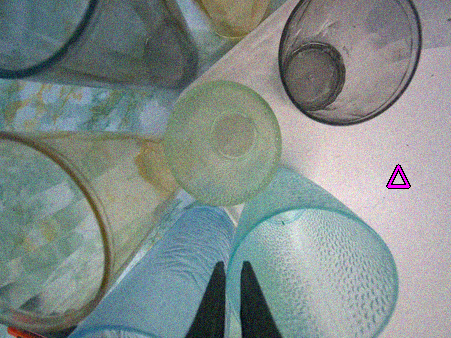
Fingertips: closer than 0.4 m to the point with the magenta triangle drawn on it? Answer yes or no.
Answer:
yes
